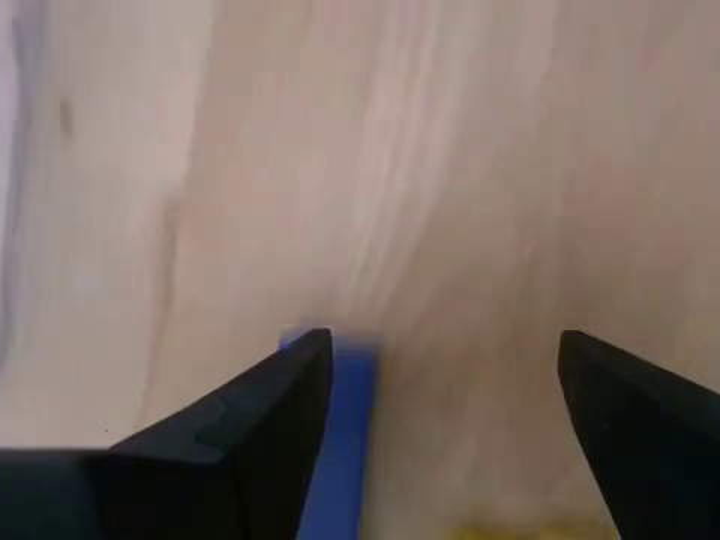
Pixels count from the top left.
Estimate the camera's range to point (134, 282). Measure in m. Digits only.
0.143
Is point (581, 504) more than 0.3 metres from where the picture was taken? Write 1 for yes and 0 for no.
0
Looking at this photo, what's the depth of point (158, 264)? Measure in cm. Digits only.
14.2
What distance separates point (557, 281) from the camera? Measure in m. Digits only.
0.129
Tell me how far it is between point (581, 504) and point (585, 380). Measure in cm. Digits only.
6.2
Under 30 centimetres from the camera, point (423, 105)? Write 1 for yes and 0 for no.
1
